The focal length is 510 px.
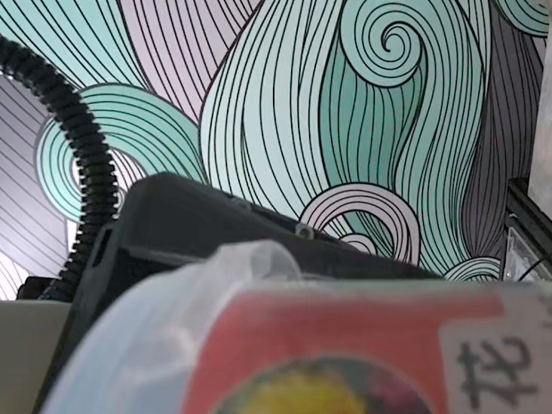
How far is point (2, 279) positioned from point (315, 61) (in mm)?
470

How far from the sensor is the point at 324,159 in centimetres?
71.4

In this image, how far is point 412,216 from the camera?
75.6cm

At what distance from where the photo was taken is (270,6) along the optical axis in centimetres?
62.6

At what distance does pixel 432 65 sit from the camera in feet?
2.144

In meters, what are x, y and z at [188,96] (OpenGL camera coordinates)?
(-0.095, 0.127, -0.675)

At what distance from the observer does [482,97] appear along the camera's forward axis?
2.200ft

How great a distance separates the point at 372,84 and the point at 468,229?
0.280 metres

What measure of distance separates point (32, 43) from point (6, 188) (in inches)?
6.58

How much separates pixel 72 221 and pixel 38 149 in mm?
92

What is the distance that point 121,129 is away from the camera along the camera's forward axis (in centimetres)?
69.3

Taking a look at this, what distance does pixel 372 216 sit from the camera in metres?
0.753

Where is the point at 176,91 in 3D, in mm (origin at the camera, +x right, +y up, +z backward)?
(-109, 132, -672)

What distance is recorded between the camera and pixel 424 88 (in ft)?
2.193

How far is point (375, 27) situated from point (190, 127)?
0.855 feet

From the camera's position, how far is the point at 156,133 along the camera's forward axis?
0.697 m

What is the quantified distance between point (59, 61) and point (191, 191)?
0.578m

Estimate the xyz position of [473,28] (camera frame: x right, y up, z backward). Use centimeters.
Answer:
(26.2, 22.4, -62.9)
